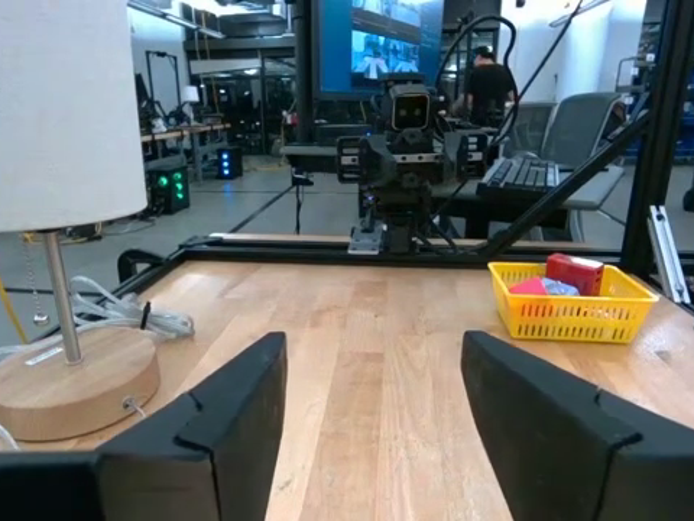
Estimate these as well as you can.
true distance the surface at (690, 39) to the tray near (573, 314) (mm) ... 427
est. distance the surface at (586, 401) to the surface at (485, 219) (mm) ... 1032
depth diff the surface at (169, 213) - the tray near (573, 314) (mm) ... 3931
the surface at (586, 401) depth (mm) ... 71
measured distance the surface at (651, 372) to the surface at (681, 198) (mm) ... 4599
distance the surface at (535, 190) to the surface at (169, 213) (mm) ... 4088
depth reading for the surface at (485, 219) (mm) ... 1061
